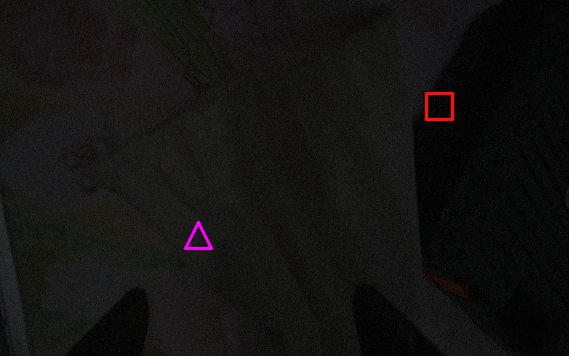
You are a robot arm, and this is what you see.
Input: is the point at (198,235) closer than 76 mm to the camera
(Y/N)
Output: N
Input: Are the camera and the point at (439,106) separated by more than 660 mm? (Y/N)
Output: N
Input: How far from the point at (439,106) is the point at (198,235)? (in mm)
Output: 268 mm
